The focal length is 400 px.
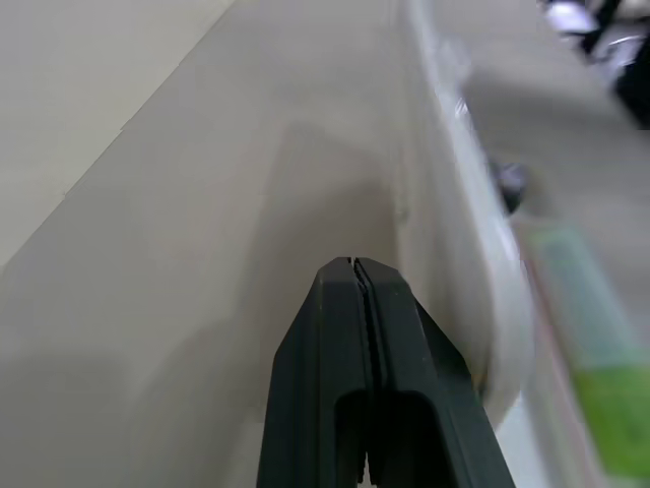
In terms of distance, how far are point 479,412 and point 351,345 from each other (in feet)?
0.069

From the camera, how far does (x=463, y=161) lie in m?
0.088

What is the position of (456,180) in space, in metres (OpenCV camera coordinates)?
(0.028, -0.014, 0.086)

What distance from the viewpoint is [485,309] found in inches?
2.71

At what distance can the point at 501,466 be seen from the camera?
5.5 centimetres

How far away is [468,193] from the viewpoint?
8.2 centimetres

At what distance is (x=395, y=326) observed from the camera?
66mm

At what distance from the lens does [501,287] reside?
0.068 m

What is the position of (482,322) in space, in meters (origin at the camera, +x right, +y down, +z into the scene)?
(0.027, 0.013, 0.069)

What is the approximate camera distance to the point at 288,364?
0.209 feet

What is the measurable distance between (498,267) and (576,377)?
5.33 inches

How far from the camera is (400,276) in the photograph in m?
0.079

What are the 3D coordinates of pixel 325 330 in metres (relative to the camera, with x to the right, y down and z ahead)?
(0.000, 0.014, 0.064)

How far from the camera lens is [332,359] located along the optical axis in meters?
0.060
